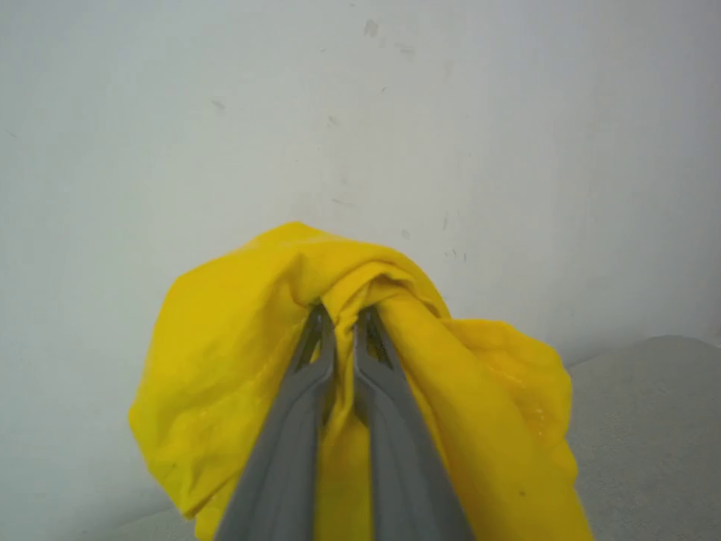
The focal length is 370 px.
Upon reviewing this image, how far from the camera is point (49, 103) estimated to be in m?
0.328

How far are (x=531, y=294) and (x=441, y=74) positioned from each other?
402 mm

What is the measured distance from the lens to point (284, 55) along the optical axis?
37.1 cm

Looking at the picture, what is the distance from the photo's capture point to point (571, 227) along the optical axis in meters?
0.607

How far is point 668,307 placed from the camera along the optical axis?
2.675 feet

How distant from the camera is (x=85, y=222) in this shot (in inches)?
15.12

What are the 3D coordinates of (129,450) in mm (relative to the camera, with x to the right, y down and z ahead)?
(-337, 263, 533)

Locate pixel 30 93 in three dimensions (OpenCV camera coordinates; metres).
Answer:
(-0.302, -0.162, 0.319)

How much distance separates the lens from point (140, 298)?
1.443 ft

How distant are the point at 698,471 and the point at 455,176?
1.476ft

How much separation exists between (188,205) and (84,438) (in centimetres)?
37.1

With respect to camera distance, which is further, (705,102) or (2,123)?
(705,102)

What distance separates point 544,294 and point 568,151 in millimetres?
249

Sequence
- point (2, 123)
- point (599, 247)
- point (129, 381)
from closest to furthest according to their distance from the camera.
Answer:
point (2, 123) → point (129, 381) → point (599, 247)

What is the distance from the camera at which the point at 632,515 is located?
38.2cm

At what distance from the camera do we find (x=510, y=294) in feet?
2.077

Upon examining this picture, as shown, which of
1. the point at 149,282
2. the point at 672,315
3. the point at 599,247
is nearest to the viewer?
the point at 149,282

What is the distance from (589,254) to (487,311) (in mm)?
213

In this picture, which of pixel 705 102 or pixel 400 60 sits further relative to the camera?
pixel 705 102

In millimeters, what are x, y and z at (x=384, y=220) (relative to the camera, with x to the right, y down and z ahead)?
(31, -66, 494)

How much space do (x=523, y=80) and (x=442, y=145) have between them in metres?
0.133

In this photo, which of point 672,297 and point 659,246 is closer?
point 659,246

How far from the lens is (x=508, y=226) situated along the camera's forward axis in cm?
56.6
